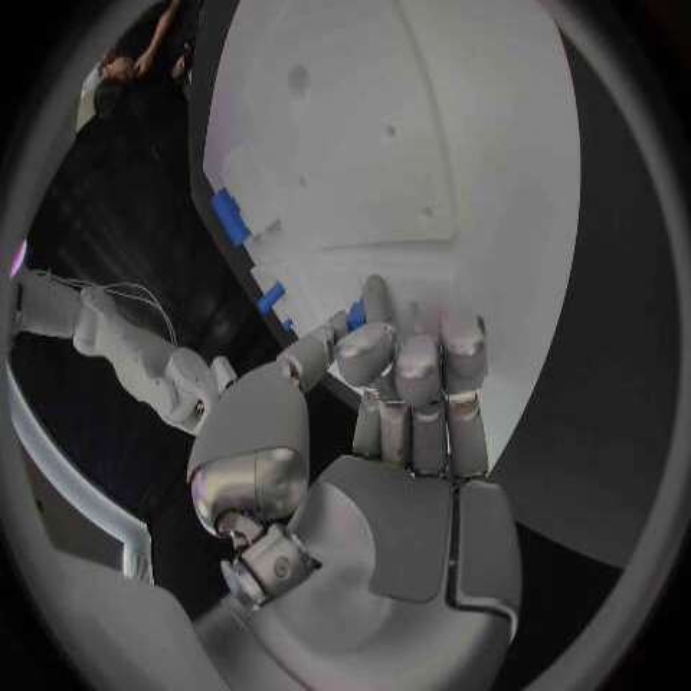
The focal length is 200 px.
| the surface at (205, 193) → the surface at (305, 147) length | 39.4 centimeters. |
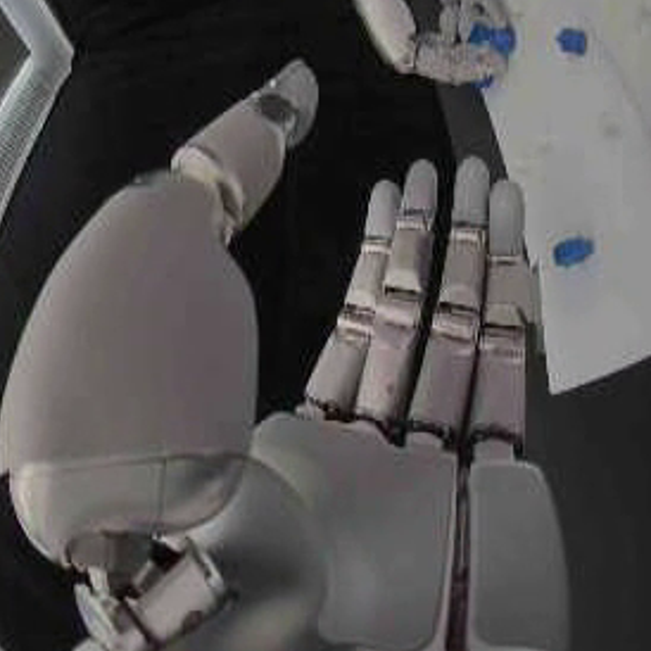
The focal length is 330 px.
| the surface at (24, 262) → the surface at (119, 91) length | 70.7 centimeters. |
